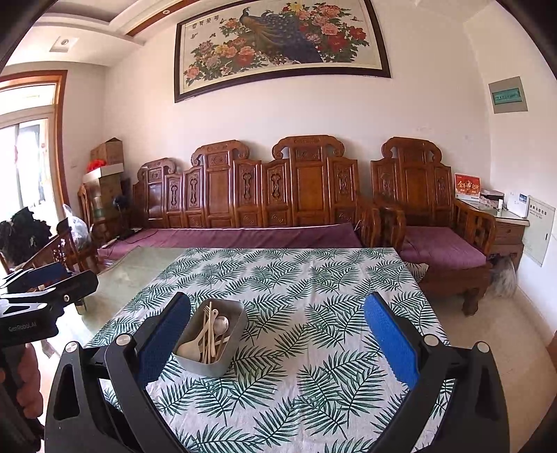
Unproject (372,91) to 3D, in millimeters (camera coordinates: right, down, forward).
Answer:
(704, -1063, 1206)

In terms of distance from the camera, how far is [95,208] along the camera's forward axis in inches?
59.92

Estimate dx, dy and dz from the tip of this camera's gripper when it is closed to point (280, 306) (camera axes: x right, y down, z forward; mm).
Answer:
(8, 162, 448)

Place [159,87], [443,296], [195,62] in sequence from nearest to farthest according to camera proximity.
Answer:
[443,296]
[195,62]
[159,87]

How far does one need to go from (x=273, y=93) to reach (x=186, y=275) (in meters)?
1.402

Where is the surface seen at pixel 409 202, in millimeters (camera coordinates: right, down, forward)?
(955, -235, 1326)

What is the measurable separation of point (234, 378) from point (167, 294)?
1.374 ft

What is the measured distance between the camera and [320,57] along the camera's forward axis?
3.847ft

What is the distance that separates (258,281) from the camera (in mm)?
704

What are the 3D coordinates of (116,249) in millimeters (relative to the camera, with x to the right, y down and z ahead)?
(-1251, 112, 1323)

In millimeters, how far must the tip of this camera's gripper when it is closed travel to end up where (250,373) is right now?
351

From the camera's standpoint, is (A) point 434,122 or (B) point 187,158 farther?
(B) point 187,158

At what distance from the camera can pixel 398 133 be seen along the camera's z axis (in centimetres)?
127.6

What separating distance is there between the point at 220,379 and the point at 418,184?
63.81 inches

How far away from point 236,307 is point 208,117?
1.589 metres

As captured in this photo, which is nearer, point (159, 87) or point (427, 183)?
point (427, 183)

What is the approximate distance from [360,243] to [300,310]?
74.3cm

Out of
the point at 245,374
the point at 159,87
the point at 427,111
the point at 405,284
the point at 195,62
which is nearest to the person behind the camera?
the point at 245,374

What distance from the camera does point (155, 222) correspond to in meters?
1.799

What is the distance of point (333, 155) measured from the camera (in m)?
1.405

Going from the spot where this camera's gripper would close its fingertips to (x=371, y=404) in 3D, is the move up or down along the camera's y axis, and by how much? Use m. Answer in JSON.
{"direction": "down", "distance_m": 0.268}

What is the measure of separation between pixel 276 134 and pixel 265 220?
0.655m

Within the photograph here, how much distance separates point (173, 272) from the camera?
2.580ft

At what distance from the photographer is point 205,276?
753 millimetres

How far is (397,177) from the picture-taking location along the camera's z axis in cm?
132.7

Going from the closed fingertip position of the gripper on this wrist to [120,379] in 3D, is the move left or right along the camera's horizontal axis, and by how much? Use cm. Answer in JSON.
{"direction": "left", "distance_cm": 5.4}
